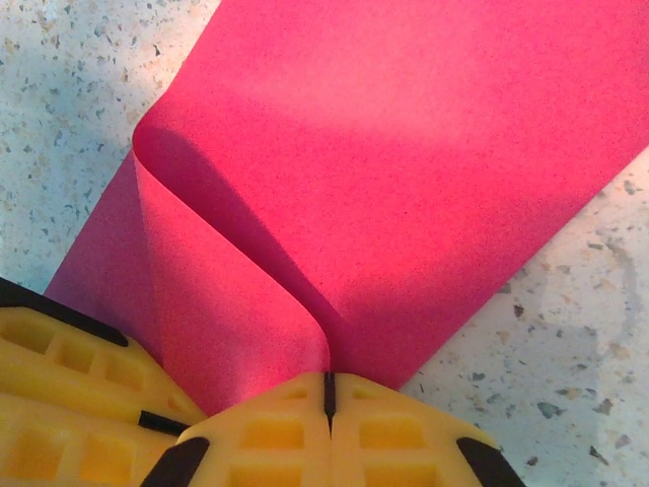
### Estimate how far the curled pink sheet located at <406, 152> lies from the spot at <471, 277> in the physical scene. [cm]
Looks like 2.9 centimeters.

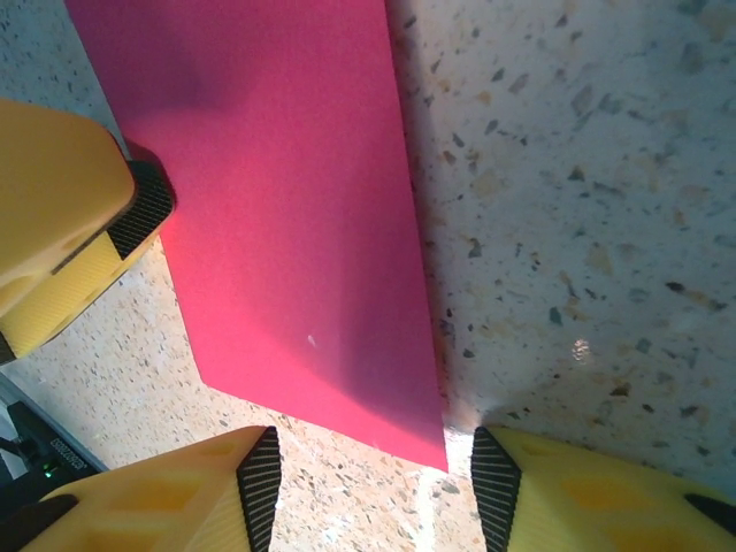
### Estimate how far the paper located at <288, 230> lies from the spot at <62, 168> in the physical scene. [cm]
Looks like 4.4 centimeters.

